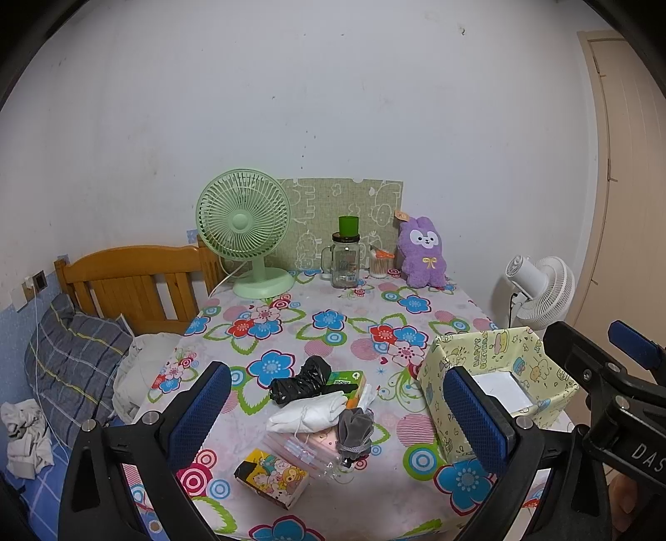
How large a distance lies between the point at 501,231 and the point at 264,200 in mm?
819

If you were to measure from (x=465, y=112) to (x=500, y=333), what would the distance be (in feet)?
2.330

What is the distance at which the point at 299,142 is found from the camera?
0.639 meters

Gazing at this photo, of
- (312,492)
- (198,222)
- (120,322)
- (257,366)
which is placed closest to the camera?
(312,492)

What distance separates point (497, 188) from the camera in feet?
2.359

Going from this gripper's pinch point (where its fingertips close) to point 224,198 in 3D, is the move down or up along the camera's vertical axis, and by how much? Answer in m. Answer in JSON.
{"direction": "up", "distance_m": 0.229}

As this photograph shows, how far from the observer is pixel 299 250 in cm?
78.6

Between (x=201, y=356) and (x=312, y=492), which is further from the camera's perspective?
(x=201, y=356)

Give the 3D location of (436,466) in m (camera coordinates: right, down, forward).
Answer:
(0.126, 0.219, 0.247)

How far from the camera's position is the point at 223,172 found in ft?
2.141

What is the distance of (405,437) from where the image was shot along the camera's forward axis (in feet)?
0.966

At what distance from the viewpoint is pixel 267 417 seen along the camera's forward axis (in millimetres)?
324

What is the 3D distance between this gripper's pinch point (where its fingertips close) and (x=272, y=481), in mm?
206

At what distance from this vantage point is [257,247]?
0.554 meters

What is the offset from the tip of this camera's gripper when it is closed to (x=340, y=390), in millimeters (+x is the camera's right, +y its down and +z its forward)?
(7, 100, 199)

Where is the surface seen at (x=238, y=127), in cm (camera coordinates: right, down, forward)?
(-28.2, -47.5, 59.7)

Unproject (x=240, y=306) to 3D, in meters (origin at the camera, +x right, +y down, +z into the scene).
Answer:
(-0.235, 0.038, 0.603)

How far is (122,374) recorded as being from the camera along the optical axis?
21.40 inches

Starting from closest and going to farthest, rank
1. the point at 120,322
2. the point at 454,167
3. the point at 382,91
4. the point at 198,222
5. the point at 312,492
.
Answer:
the point at 312,492 → the point at 198,222 → the point at 382,91 → the point at 454,167 → the point at 120,322

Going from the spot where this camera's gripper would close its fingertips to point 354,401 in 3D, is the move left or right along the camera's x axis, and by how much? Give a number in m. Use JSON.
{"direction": "right", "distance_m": 0.024}

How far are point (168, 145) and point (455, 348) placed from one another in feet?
3.016

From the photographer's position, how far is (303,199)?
0.719 metres

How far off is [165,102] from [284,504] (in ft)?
3.291

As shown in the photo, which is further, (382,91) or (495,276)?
(495,276)

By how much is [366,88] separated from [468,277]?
737mm

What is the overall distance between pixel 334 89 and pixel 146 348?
0.897 m

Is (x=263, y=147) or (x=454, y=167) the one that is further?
(x=454, y=167)
